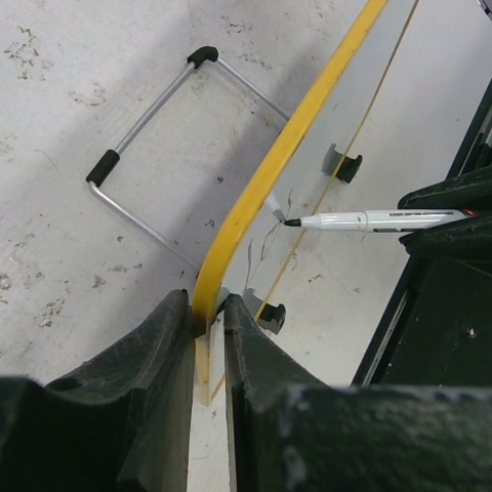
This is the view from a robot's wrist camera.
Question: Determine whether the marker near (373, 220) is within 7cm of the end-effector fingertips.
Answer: No

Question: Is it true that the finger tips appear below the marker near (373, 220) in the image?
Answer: Yes

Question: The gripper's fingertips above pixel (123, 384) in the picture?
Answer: Yes

